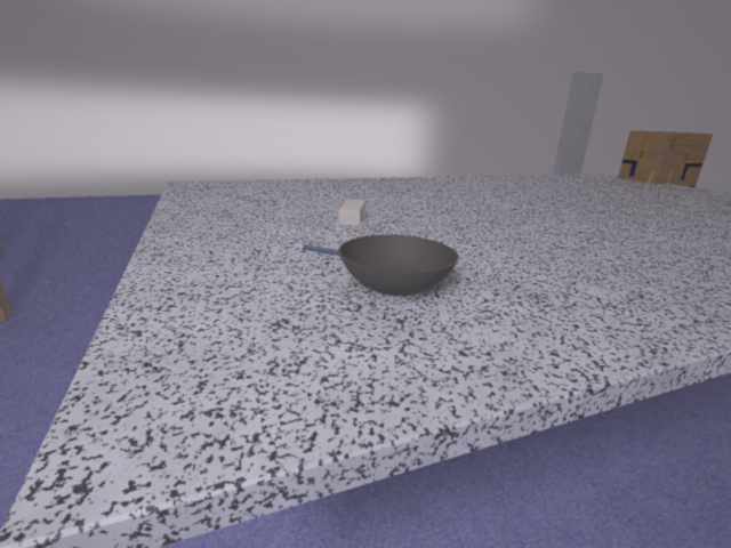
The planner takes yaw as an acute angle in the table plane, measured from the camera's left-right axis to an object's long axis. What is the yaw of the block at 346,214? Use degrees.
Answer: 84
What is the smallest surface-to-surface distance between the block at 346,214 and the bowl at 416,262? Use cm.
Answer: 21.4
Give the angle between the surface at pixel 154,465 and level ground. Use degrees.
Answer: 0
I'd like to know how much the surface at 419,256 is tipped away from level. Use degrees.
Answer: 54
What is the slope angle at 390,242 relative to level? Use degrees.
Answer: 65
